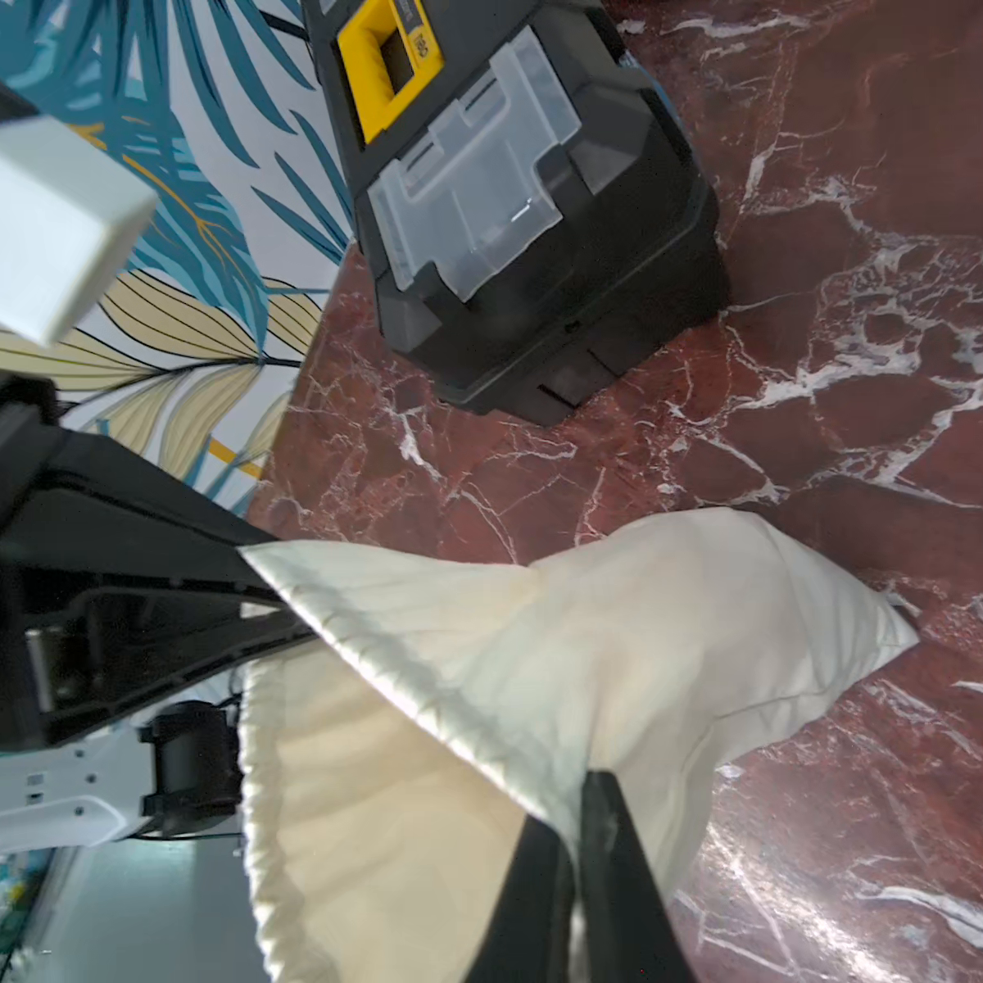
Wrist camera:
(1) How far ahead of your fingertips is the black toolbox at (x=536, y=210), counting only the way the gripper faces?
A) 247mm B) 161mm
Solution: A) 247mm
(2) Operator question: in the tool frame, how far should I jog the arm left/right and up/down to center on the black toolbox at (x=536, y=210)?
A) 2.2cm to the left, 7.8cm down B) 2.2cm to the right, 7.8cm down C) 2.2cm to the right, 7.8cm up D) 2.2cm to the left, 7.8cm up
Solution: D) 2.2cm to the left, 7.8cm up
